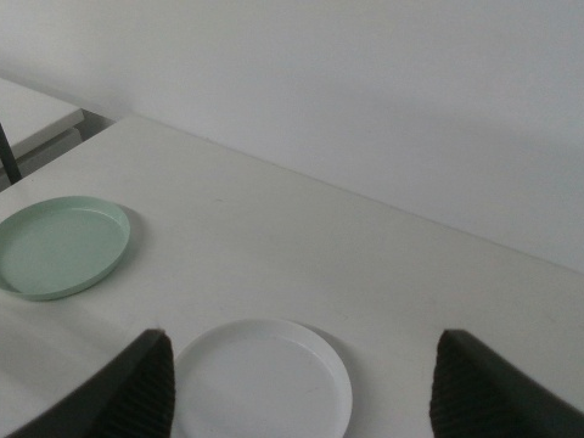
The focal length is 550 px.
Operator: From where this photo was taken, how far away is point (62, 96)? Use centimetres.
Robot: Its depth is about 106.7 cm.
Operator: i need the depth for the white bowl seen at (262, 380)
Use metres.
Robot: 0.558 m.
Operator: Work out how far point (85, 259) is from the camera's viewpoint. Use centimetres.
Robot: I'd estimate 69.0 cm.
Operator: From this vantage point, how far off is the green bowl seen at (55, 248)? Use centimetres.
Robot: The depth is 70.6 cm.
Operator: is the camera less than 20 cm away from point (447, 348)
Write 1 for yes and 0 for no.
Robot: 1
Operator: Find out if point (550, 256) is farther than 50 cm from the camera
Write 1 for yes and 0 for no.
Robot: 1
